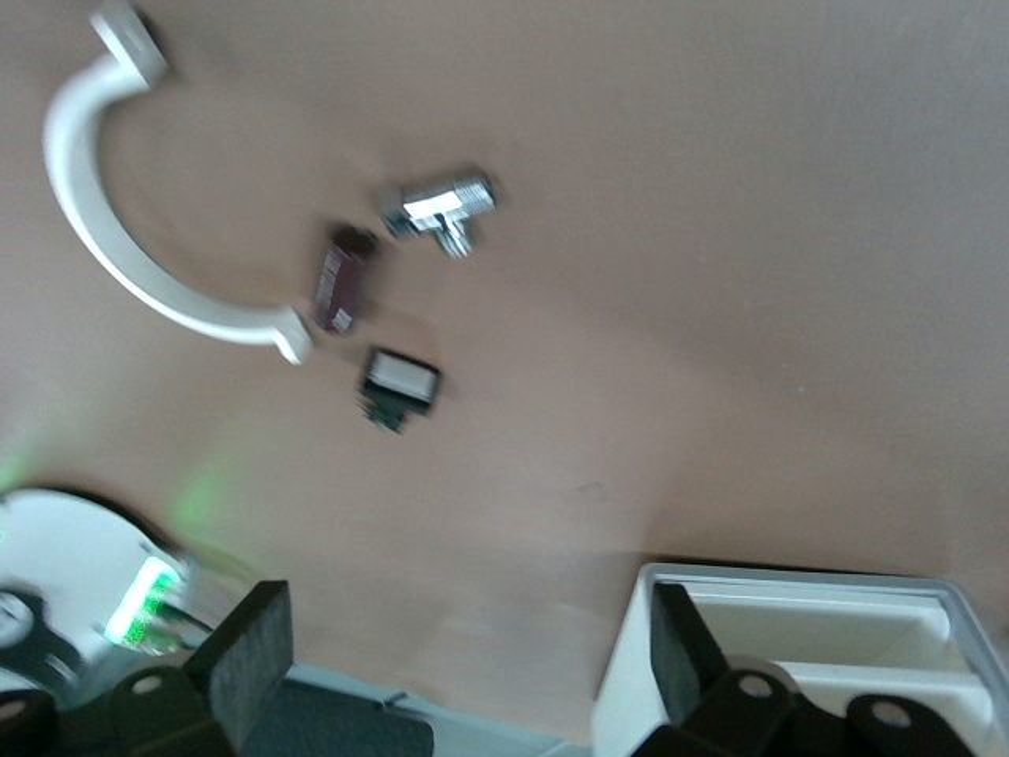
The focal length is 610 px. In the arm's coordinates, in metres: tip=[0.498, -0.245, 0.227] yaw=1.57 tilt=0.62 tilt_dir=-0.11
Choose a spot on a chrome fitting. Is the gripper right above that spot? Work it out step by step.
Chrome fitting: at (440, 212)
Spot straight below the gripper: (520, 223)
Offset right in the image ~ -0.041 m
Offset up in the image ~ 0.014 m
Image right, in the arm's axes = (cos(yaw), sin(yaw)) = (cos(1.57), sin(1.57)) = (0.001, 1.000)
Image up, in the arm's axes = (-sin(yaw), cos(yaw)) = (-1.000, 0.001)
Move = offset right * image right + offset up * image up = -0.041 * (0.001, 1.000) + 0.014 * (-1.000, 0.001) = (-0.014, -0.041) m
New position = tip + move = (0.498, -0.245) + (-0.014, -0.041) = (0.484, -0.286) m
Distance to move = sqrt((-0.014)**2 + (-0.041)**2) = 0.043 m
Lined up (within 0.02 m)? 0.043 >= 0.02, so no
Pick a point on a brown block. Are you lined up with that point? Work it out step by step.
Brown block: at (339, 283)
Spot straight below the gripper: (520, 223)
Offset right in the image ~ -0.103 m
Offset up in the image ~ -0.028 m
Image right, in the arm's axes = (cos(yaw), sin(yaw)) = (cos(1.57), sin(1.57)) = (0.001, 1.000)
Image up, in the arm's axes = (-sin(yaw), cos(yaw)) = (-1.000, 0.001)
Move = offset right * image right + offset up * image up = -0.103 * (0.001, 1.000) + (-0.028) * (-1.000, 0.001) = (0.028, -0.103) m
New position = tip + move = (0.498, -0.245) + (0.028, -0.103) = (0.526, -0.348) m
Distance to move = sqrt(0.028**2 + (-0.103)**2) = 0.107 m
Lined up (within 0.02 m)? 0.107 >= 0.02, so no
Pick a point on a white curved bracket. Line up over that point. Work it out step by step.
White curved bracket: at (104, 231)
Spot straight below the gripper: (520, 223)
Offset right in the image ~ -0.243 m
Offset up in the image ~ -0.004 m
Image right, in the arm's axes = (cos(yaw), sin(yaw)) = (cos(1.57), sin(1.57)) = (0.001, 1.000)
Image up, in the arm's axes = (-sin(yaw), cos(yaw)) = (-1.000, 0.001)
Move = offset right * image right + offset up * image up = -0.243 * (0.001, 1.000) + (-0.004) * (-1.000, 0.001) = (0.004, -0.243) m
New position = tip + move = (0.498, -0.245) + (0.004, -0.243) = (0.502, -0.488) m
Distance to move = sqrt(0.004**2 + (-0.243)**2) = 0.243 m
Lined up before the move (within 0.02 m)? 0.243 >= 0.02, so no
